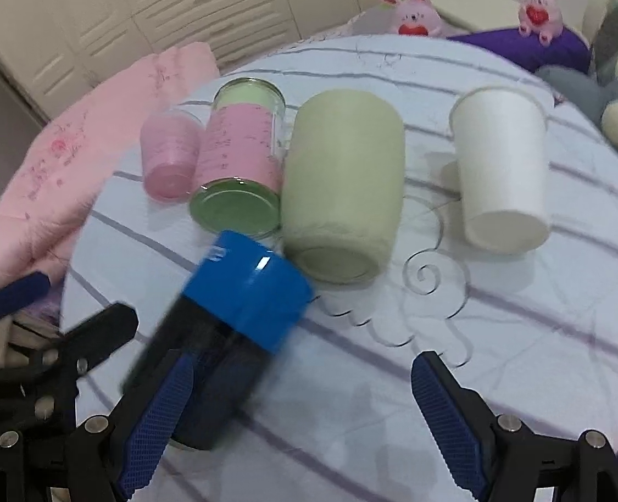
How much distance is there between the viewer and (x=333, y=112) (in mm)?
191

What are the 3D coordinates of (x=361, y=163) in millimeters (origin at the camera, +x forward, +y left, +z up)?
(177, -28, 47)

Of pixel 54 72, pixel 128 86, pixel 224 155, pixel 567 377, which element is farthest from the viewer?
pixel 54 72

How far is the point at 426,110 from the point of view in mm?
272

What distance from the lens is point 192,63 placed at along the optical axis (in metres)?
1.10

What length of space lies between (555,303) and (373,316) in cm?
11.2

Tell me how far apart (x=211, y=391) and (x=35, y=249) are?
3.030ft

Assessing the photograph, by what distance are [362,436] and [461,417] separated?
0.10 meters

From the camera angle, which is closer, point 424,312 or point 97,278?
point 424,312

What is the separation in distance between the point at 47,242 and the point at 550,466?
3.378 ft

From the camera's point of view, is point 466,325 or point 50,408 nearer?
point 50,408

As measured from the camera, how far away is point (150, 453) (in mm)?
72

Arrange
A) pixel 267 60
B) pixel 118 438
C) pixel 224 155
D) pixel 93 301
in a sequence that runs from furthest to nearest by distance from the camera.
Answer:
pixel 267 60
pixel 93 301
pixel 224 155
pixel 118 438

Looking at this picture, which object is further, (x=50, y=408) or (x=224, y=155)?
(x=224, y=155)

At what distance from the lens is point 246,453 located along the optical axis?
164mm

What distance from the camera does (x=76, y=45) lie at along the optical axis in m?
1.30

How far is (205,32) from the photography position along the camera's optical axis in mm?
1522

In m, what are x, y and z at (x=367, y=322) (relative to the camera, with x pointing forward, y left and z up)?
(0.189, -0.033, -0.041)

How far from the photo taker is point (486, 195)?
0.16 m

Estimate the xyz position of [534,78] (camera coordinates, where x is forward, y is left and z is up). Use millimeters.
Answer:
(267, -239, 186)

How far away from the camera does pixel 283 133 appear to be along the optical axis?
10.13 inches

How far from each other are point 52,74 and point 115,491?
2241 millimetres

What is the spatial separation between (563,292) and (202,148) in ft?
0.85
